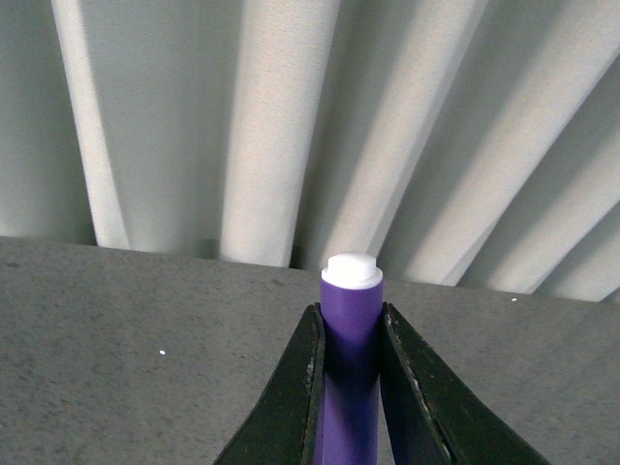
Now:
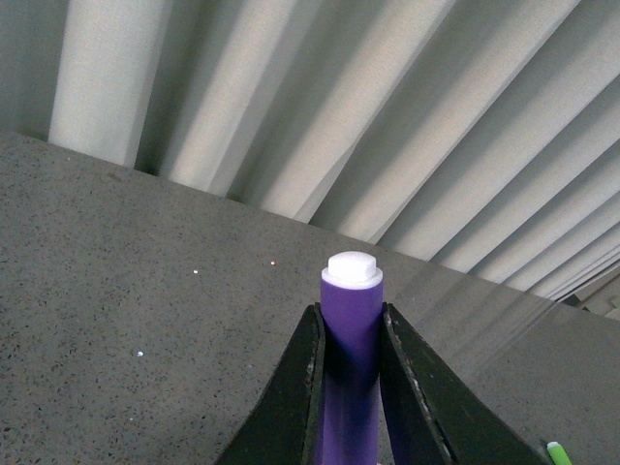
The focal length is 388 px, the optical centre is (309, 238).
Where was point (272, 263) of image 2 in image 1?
hidden
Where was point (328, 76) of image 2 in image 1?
[464, 159]
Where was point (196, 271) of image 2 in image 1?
hidden
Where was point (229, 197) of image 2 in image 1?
hidden
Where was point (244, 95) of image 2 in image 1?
[383, 200]
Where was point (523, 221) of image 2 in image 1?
out of view
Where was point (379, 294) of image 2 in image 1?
on the gripper
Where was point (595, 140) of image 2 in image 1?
out of view
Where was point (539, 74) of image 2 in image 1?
out of view
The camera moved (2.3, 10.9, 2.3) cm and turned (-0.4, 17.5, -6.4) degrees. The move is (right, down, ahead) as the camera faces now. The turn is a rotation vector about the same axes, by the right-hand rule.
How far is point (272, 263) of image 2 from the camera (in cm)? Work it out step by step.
Match in image 1: hidden, so can't triangulate
Depth by eye: about 44.4 cm
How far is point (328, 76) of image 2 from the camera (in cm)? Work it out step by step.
Match in image 1: (464, 159)
Lens distortion: small
Without the rotation = (464, 159) rotated by (0.4, -17.5, 6.4) degrees = (346, 172)
Parallax in y = 172 - 76 = 96 px
Pixels from centre = 172 - 238 = -66 px
Depth = (focal length * move down - pixels from centre * move ahead) / parallax = (388 * 10.9 - (-66) * 2.3) / 96 = (4229.2 - (-151.8)) / 96 = 4381 / 96 = 45.6 cm
